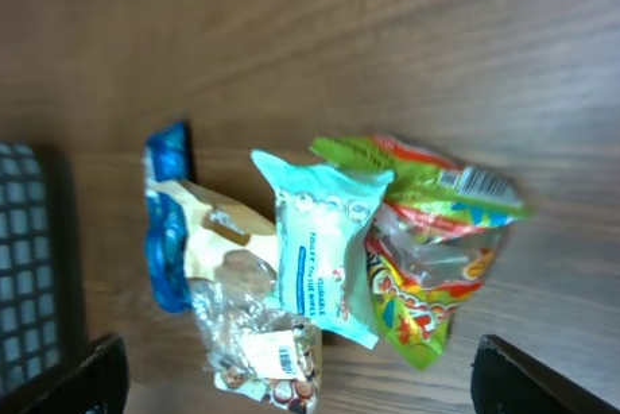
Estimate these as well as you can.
(1) In standard image pixel coordinates, would the check x(the teal packet near (326, 200)) < x(the blue wrapper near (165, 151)) pass?
Solution: no
(2) In a top-bottom mirrored copy of this photo, which side shows the candy bag near (450, 197), right or left?
Solution: right
(3) If someone accidentally deleted half the image and the blue wrapper survived, which half went, right or left?
Solution: right
(4) In a depth map from this camera where larger values mean farther, would the blue wrapper have a larger value than the teal packet near (326, 200)?
Solution: yes
(5) With one ping from a sonar on the camera, would it pick up the echo off the teal packet near (326, 200) after the one off the blue wrapper?
Solution: no
